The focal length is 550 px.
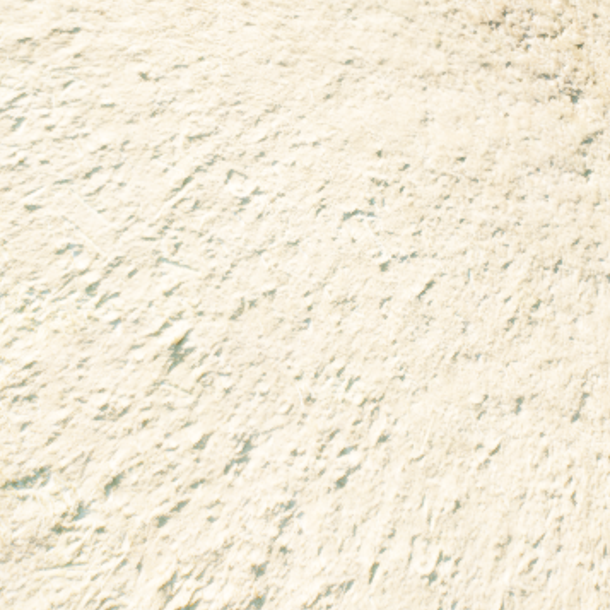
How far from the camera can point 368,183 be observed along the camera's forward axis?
2913 millimetres

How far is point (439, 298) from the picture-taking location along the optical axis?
283 cm

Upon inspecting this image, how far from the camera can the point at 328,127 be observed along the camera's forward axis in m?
2.95

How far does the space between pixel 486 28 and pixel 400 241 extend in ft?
7.20

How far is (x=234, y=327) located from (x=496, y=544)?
4.95ft

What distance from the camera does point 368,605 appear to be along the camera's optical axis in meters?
2.25

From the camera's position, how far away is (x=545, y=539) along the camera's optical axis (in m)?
2.58

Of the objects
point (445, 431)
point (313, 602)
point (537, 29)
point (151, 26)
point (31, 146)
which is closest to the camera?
point (313, 602)

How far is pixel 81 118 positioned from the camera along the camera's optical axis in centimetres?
249

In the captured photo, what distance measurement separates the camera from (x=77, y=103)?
2.51 metres

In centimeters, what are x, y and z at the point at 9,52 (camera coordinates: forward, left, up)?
(248, 125, 111)

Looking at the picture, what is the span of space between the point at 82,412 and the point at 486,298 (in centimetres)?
197

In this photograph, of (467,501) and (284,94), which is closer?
(467,501)

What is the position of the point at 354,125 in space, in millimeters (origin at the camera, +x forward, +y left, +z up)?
(3018, -289, 1034)

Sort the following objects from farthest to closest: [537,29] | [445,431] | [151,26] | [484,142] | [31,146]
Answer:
1. [537,29]
2. [484,142]
3. [151,26]
4. [445,431]
5. [31,146]

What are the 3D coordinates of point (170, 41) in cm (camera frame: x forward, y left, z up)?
(278, 67, 135)

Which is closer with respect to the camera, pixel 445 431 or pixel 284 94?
pixel 445 431

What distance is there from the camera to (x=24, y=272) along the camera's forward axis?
7.32 feet

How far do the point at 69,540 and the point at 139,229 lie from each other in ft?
3.73

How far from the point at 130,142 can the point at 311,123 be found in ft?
3.05

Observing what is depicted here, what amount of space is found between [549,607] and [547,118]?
305cm

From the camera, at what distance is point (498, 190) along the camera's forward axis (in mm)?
3251

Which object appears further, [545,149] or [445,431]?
[545,149]
